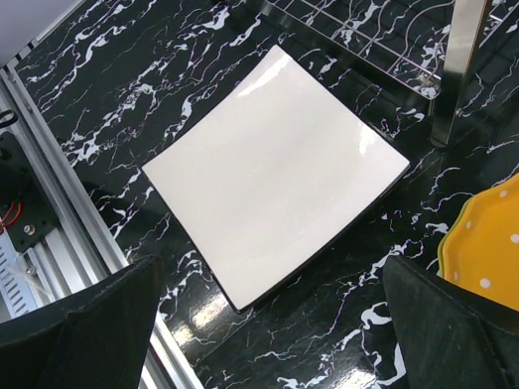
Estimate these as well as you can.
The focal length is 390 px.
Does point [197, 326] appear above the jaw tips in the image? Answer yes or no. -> No.
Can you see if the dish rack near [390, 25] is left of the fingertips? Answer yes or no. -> No.
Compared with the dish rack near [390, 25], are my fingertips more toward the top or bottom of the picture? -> Bottom.
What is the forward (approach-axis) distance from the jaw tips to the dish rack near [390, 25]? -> ~38.4 cm.
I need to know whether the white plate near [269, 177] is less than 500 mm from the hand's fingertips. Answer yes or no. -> Yes.
